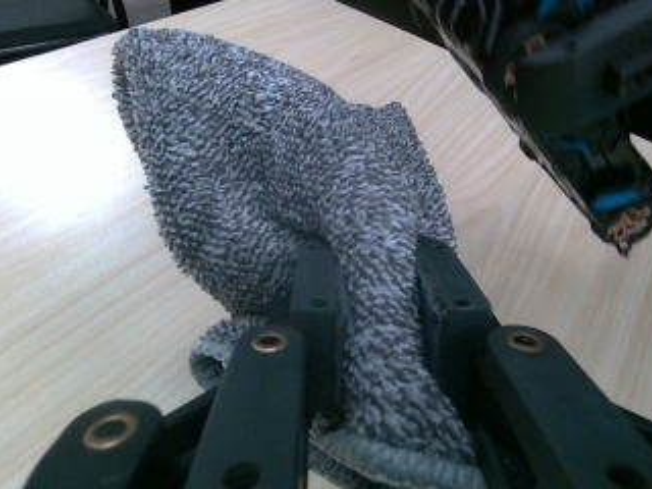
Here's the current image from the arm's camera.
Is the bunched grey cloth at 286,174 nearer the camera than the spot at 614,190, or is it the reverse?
I'd say the bunched grey cloth at 286,174.

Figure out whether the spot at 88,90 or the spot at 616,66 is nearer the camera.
Closer: the spot at 616,66

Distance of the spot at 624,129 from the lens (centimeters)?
That's 13.7 cm.

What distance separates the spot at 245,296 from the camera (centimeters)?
Looks like 10.3 cm.

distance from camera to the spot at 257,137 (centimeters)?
It's 10.2 cm away.

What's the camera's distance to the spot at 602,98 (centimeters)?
10.8 cm from the camera.

